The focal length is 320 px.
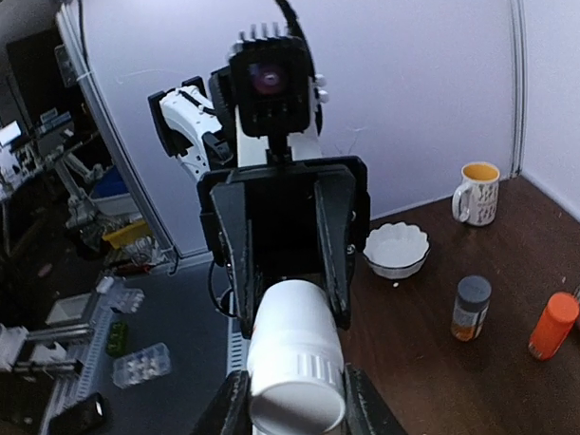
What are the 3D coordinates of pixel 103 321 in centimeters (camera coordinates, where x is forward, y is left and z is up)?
(68.9, 46.7, -26.2)

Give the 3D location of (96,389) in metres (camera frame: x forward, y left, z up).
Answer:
(0.523, 0.404, -0.362)

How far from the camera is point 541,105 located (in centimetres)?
61.4

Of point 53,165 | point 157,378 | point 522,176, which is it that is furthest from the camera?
point 53,165

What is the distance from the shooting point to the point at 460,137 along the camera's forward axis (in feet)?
2.444

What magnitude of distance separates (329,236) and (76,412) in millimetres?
669

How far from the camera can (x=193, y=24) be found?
1.786 ft

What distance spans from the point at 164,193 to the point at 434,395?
2.283 ft

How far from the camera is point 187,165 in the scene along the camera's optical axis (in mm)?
511

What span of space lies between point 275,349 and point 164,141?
469 mm

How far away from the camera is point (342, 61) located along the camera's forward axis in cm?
62.3

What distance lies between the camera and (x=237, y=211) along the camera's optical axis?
0.153 m

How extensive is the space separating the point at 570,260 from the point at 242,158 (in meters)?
0.674

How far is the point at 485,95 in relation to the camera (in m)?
0.688

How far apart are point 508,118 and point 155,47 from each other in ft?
2.969

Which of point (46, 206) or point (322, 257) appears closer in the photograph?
point (322, 257)

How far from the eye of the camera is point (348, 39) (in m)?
0.597

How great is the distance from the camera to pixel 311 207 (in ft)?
0.585

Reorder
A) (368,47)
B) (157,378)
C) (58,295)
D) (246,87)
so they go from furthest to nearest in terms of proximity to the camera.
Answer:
(58,295) > (368,47) > (157,378) > (246,87)

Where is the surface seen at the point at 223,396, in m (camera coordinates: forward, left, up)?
(0.075, 0.018, -0.047)

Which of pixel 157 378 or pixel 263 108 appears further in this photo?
pixel 157 378

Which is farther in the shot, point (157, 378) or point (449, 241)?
point (449, 241)

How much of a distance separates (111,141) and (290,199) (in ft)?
2.068
